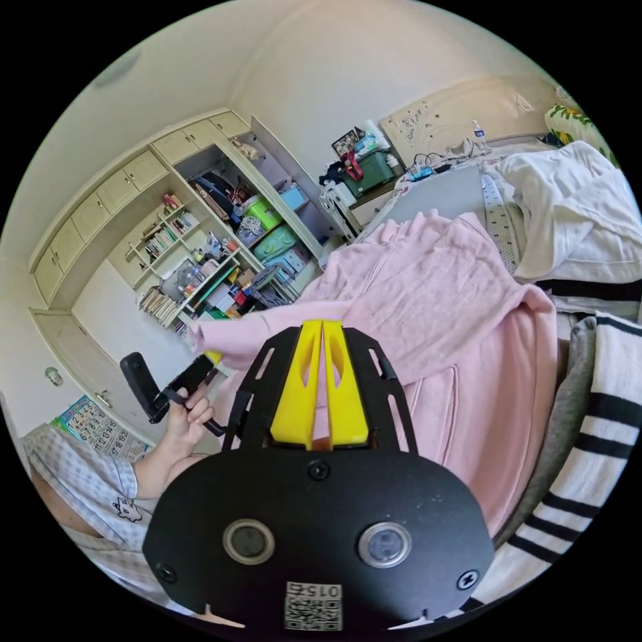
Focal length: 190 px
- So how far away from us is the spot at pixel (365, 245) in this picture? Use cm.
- 59.8 centimeters
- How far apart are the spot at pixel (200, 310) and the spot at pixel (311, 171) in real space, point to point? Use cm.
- 238.4 centimeters
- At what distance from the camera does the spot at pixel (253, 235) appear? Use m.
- 2.159 meters
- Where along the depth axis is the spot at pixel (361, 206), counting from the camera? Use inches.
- 64.3 inches
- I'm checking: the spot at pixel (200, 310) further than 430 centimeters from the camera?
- No
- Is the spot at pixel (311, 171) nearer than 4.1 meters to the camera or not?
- Yes
